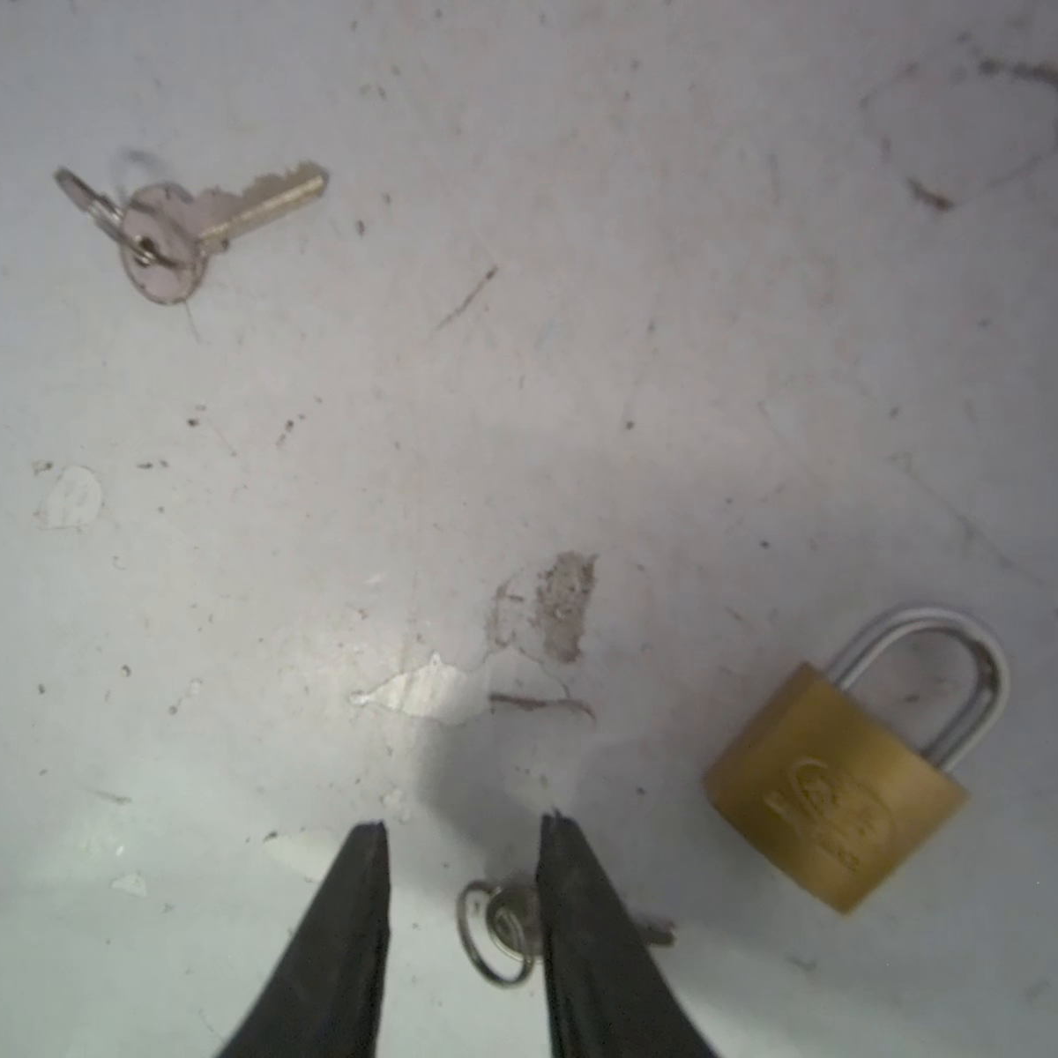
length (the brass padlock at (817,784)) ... 0.043 meters.
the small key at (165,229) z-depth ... 0.112 meters.
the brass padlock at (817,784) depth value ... 0.084 meters.
